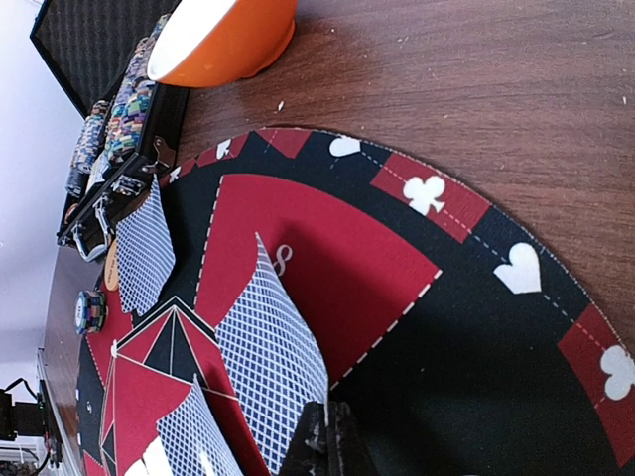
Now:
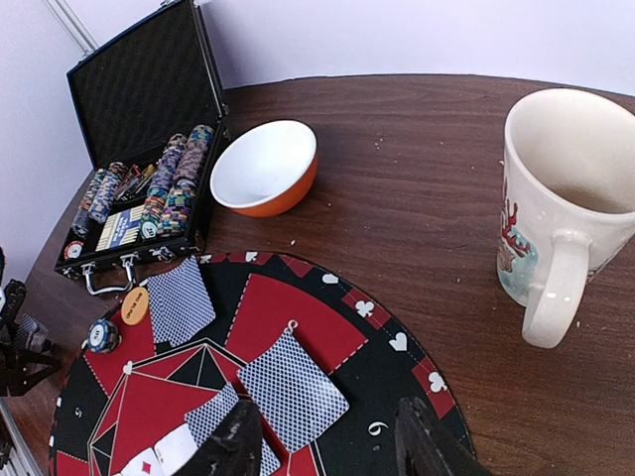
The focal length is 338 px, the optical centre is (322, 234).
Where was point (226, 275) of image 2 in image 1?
[196, 189]
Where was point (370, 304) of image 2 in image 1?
[436, 183]
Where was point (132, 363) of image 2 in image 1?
[116, 342]
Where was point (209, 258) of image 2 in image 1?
[178, 171]
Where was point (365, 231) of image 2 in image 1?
[401, 46]
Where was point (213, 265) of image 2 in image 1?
[182, 180]
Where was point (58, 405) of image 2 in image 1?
[77, 398]
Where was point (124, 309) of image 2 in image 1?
[106, 272]
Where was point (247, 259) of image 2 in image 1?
[219, 155]
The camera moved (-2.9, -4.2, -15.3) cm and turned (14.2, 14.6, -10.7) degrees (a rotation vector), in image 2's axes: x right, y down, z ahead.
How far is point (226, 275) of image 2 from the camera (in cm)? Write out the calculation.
Same point in image 1: (196, 189)
Lens distortion: too large to triangulate
Depth ≈ 33.1 cm
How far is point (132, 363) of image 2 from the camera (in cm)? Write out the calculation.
Same point in image 1: (116, 342)
Lens distortion: too large to triangulate
Depth ≈ 30.9 cm
